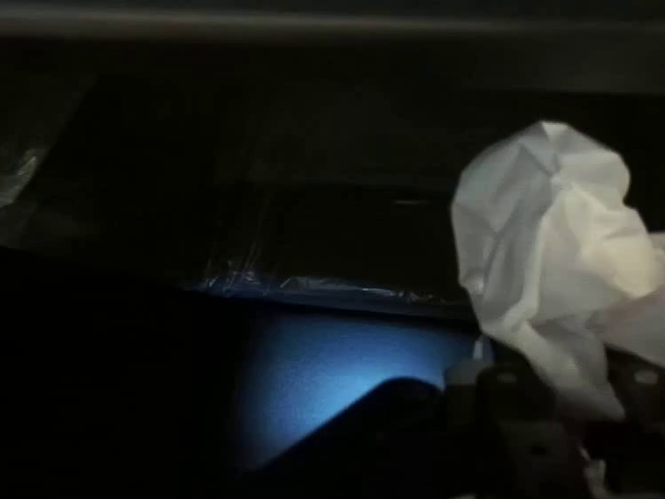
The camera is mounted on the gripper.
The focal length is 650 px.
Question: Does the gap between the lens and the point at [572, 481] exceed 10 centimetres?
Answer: No.

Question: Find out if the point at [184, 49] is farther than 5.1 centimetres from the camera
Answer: Yes.

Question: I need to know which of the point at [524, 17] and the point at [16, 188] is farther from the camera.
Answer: The point at [16, 188].

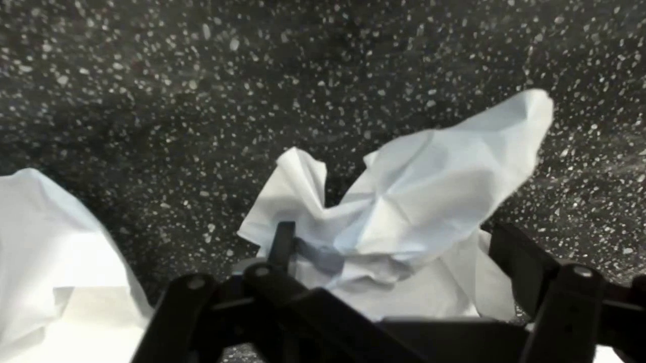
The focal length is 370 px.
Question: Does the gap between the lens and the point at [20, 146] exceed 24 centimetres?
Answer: No.

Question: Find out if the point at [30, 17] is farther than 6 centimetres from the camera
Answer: Yes.

